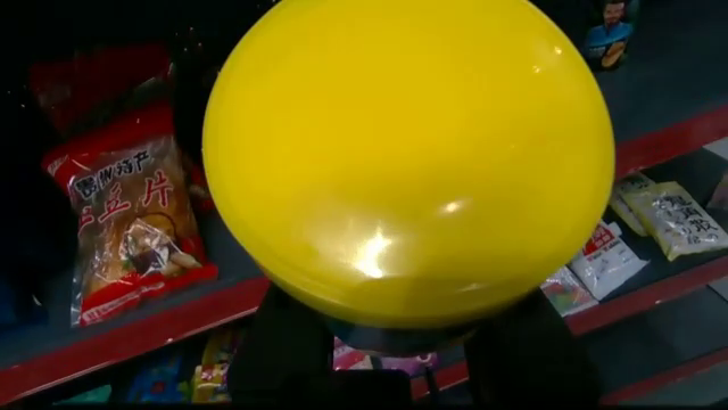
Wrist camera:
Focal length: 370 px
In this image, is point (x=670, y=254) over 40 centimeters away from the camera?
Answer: yes
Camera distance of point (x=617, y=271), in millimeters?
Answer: The camera is 739 millimeters from point (x=617, y=271).
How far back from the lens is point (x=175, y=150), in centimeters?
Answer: Estimated at 49.9 centimeters.
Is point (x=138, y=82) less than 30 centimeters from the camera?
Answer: no
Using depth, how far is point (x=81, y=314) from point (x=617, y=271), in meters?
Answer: About 0.894 meters apart.
